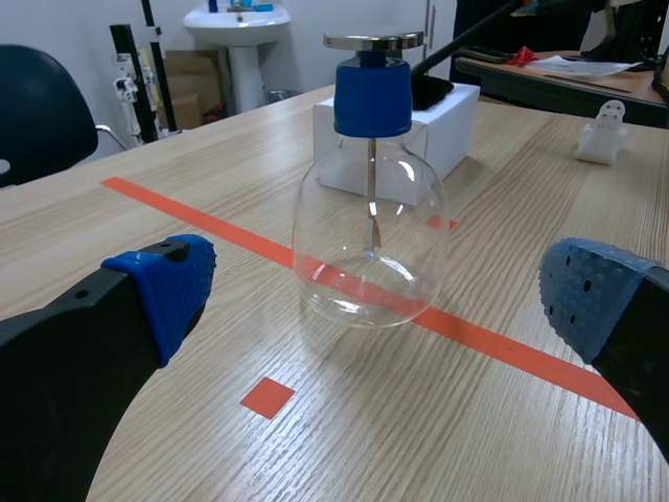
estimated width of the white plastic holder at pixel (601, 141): 1.9 inches
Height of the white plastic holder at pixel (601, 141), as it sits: 2.3 inches
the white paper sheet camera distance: 36.3 inches
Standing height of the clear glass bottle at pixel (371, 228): 5.9 inches
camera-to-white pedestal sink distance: 82.6 inches
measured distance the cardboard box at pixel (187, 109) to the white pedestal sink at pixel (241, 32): 19.2 inches
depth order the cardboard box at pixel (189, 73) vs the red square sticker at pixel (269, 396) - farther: the cardboard box
